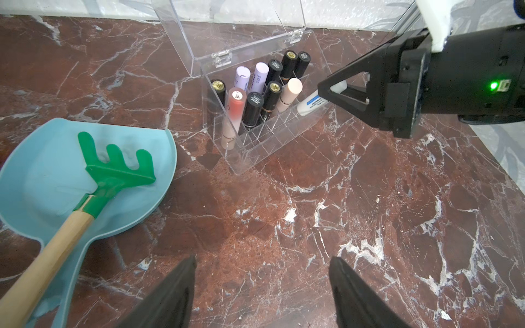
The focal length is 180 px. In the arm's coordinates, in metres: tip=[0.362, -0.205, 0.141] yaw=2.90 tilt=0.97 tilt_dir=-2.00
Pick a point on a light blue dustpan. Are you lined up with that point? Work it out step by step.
Light blue dustpan: at (46, 180)
Where the gripper would land if lowered straight down: (231, 266)
Error right in the image: about -0.198 m
Error up in the image: about 0.074 m
Image right, in the arm's axes = (cos(yaw), sin(yaw)) = (cos(2.90), sin(2.90)) = (-0.971, 0.239)
Image up, in the arm's axes = (-sin(yaw), cos(yaw)) = (-0.239, -0.971)
Move = error right * image right + error up * image up = -0.198 * (-0.971, 0.239) + 0.074 * (-0.239, -0.971) = (0.175, -0.119) m
New position = tip + move = (0.362, -0.205) + (0.175, -0.119) = (0.537, -0.324) m
Length of the move = sqrt(0.175^2 + (-0.119)^2) = 0.212 m
Lined up (within 0.02 m)? 0.212 >= 0.02, so no
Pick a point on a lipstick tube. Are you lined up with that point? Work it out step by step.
Lipstick tube: at (292, 90)
Where the gripper would land if lowered straight down: (231, 266)
Error right in the image: about 0.050 m
Error up in the image: about 0.175 m
Image right, in the arm's axes = (cos(yaw), sin(yaw)) = (cos(2.90), sin(2.90)) = (-0.971, 0.239)
Image up, in the arm's axes = (-sin(yaw), cos(yaw)) = (-0.239, -0.971)
Move = error right * image right + error up * image up = 0.050 * (-0.971, 0.239) + 0.175 * (-0.239, -0.971) = (-0.090, -0.158) m
New position = tip + move = (0.362, -0.205) + (-0.090, -0.158) = (0.272, -0.363) m
Length of the move = sqrt((-0.090)^2 + (-0.158)^2) = 0.182 m
Lined up (within 0.02 m)? 0.182 >= 0.02, so no
